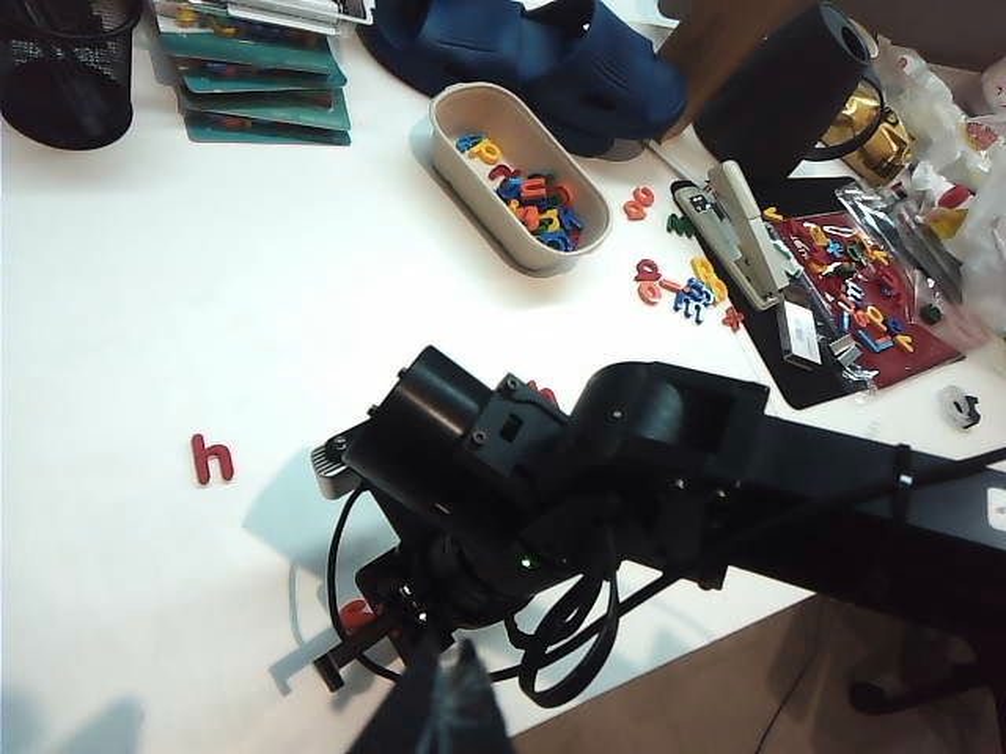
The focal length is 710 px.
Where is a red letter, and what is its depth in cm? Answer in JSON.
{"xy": [200, 454], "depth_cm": 44.2}
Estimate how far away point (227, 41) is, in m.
0.55
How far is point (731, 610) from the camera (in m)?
0.56
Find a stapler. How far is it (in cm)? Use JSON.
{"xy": [728, 220], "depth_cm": 75.5}
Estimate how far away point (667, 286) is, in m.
0.71
